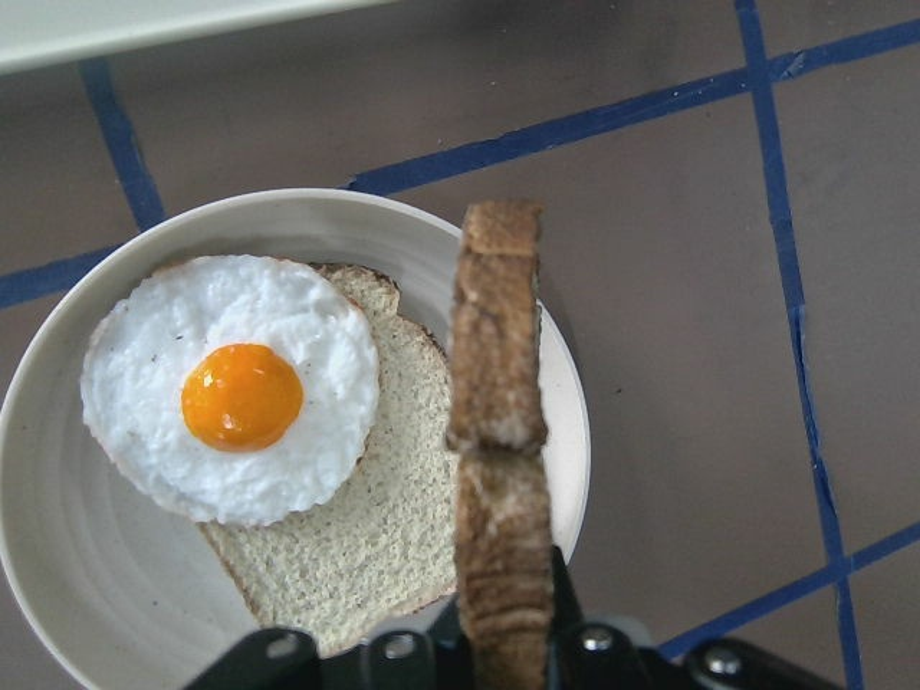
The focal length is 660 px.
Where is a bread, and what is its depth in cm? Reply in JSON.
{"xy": [496, 430], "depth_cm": 11.4}
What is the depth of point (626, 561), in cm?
29.5
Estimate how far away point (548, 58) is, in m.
0.252
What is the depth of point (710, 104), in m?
0.273
